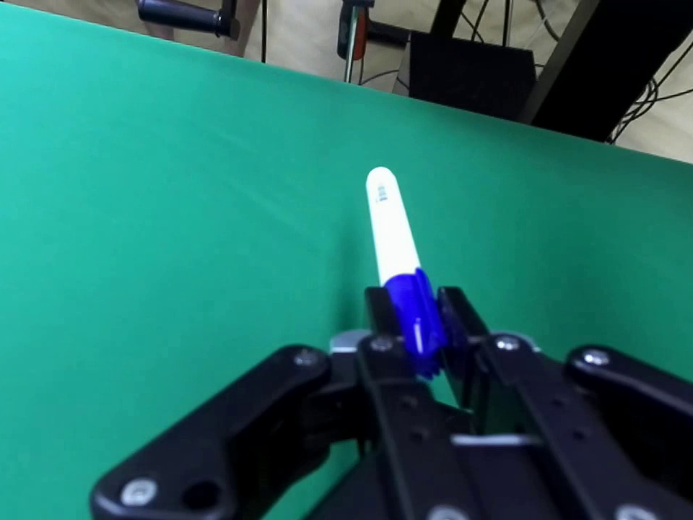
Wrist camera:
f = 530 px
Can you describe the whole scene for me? A black mechanical gripper holds a white marker by its blue cap over a plain green surface. Beyond the far edge of the surface, black equipment and loose cables can be seen against a pale floor.
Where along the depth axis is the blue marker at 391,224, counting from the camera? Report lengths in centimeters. 20.0 centimeters
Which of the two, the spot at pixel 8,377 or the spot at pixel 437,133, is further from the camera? The spot at pixel 437,133
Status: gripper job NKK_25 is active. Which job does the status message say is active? The active job is NKK_25.
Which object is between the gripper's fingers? A marker with a white body and a blue cap is between the gripper's fingers.
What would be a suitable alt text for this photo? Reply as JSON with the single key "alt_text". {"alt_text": "A black robot gripper holding a white and blue marker above a green surface"}
